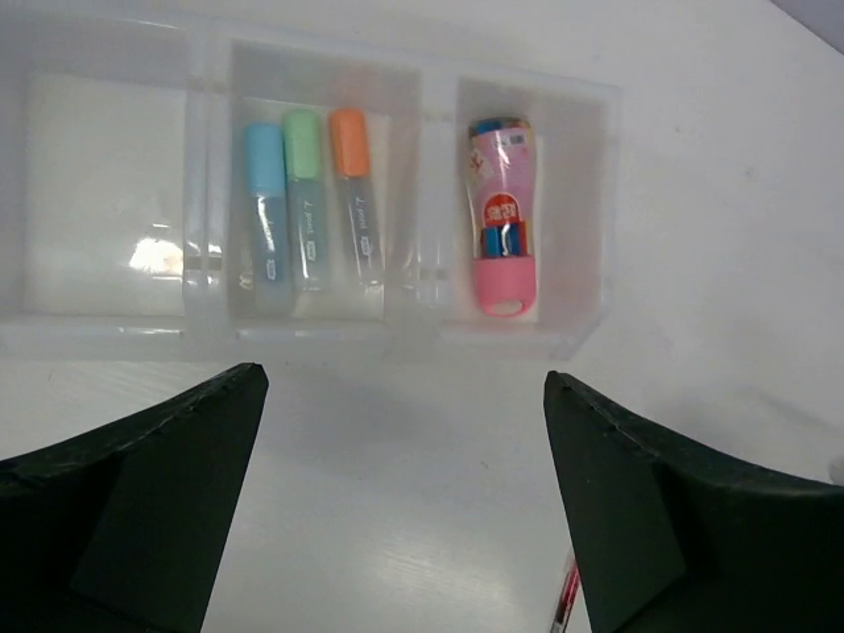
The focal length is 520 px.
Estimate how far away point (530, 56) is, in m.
0.39
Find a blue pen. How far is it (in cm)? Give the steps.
Pixel: (261, 137)
Edge pixels: (262, 122), (274, 313)
Size in the image = sqrt((274 - 262)**2 + (313 - 122)**2) = 191 px
Actual size ~ 11.9 cm
Depth = focal length * actual size / size in the image = 520 * 11.9 / 191 = 32.4 cm
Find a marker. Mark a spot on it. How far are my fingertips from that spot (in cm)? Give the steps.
Where the fingertips would meet: pixel (400, 379), depth ~ 14.9 cm
Marker: pixel (350, 144), depth ~ 33.3 cm
Ahead = object depth - fingertip depth = 33.3 - 14.9 = 18.4 cm
Right of the fingertips ~ -4.0 cm
Down from the fingertips ~ -13.1 cm
Distance = sqrt(ahead**2 + right**2 + down**2) = sqrt(18.4**2 + (-4.0)**2 + (-13.1)**2) = 22.9 cm
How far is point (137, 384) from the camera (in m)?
0.32
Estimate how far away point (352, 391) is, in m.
0.36
